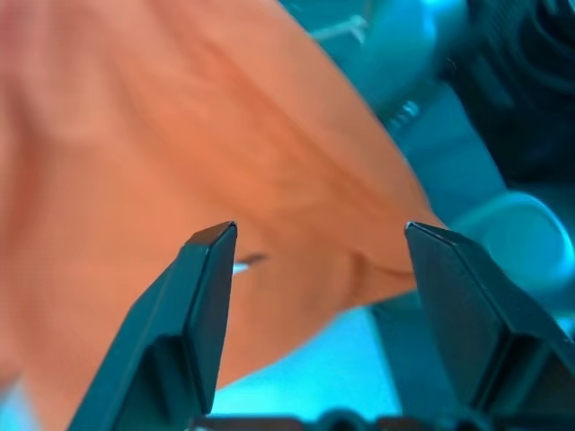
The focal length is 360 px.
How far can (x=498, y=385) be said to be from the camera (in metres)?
0.066

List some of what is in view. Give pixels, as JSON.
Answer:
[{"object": "fabric", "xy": [181, 135]}]

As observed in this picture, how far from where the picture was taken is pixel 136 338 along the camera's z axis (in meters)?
0.061

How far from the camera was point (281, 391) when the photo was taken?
189 mm

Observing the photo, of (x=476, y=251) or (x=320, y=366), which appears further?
(x=320, y=366)

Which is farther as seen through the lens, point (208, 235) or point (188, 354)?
point (208, 235)

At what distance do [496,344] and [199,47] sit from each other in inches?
8.99

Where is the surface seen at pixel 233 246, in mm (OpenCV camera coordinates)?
(-15, 9, 103)

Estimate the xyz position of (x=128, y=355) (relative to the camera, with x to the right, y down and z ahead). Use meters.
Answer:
(-0.026, 0.024, 0.059)

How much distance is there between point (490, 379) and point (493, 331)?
10 millimetres

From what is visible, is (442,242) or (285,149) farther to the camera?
(285,149)

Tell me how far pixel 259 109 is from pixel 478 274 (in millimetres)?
168

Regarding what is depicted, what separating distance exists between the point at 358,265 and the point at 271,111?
0.331 feet

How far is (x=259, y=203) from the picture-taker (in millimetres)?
200

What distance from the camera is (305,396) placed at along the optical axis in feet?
0.613

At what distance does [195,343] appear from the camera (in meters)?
0.064

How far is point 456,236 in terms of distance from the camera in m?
0.085

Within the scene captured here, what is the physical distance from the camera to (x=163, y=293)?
0.224ft
